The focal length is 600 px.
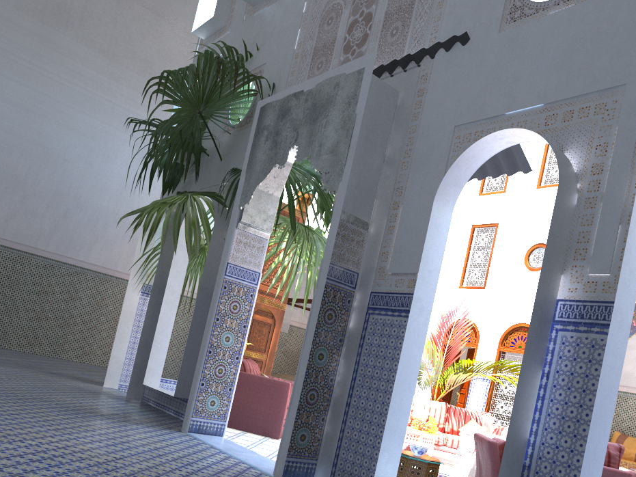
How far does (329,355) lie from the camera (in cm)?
331

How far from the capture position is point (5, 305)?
782 cm

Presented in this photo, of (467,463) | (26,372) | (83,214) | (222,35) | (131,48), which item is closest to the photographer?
(467,463)

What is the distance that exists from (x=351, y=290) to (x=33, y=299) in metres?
6.16

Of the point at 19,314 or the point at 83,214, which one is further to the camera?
the point at 83,214

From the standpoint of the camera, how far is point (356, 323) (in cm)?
337

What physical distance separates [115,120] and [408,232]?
6.78 metres

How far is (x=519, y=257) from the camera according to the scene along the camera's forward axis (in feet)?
27.0

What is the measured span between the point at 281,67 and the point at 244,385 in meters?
2.69

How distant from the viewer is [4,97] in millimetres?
8040

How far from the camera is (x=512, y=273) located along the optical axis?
27.0 ft

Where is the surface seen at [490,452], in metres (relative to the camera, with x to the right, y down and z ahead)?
(0.92, 1.13, 3.06)

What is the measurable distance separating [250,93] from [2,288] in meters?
4.81

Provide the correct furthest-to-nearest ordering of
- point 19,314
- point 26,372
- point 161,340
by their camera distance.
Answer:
point 19,314 → point 26,372 → point 161,340

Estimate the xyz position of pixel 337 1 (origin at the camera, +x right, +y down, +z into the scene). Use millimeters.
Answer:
(137, -1651, 4593)

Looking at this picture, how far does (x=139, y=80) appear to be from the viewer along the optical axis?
9166mm

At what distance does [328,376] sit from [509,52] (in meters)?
1.87

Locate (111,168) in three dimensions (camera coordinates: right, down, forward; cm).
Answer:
(-296, -98, 882)

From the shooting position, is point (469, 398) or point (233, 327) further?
point (469, 398)

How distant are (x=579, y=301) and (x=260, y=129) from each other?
2.60 meters

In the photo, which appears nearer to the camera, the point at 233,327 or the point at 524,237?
the point at 233,327

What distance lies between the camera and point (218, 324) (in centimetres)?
410

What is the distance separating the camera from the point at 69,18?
8.62 m
